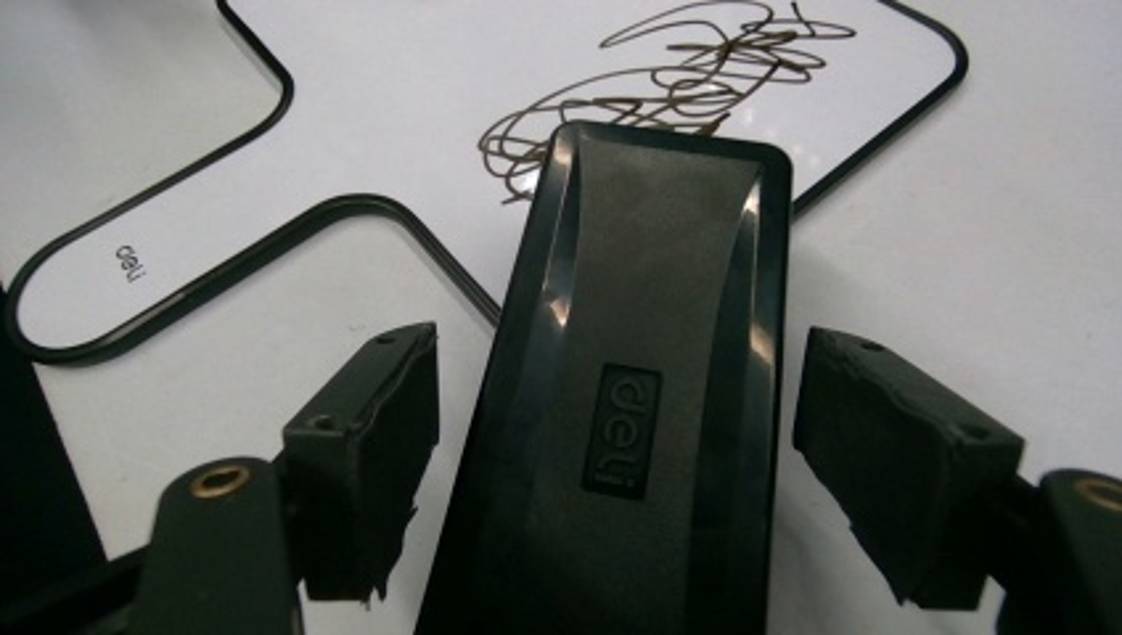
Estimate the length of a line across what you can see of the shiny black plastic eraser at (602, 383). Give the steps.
Physical size ≈ 4.1 cm
Edge pixels: (485, 376), (775, 394)
Size in the image = √((775 − 485)² + (394 − 376)²) = 291 px
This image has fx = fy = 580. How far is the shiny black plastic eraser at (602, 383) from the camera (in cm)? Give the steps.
Distance = focal length × physical size / size in the image = 580 × 4.1 / 291 = 8.2 cm
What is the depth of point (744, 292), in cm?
8.6
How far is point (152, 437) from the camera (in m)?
0.13
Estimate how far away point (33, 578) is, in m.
0.12
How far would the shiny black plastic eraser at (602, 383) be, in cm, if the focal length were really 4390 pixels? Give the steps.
Distance = focal length × physical size / size in the image = 4390 × 4.1 / 291 = 61.9 cm
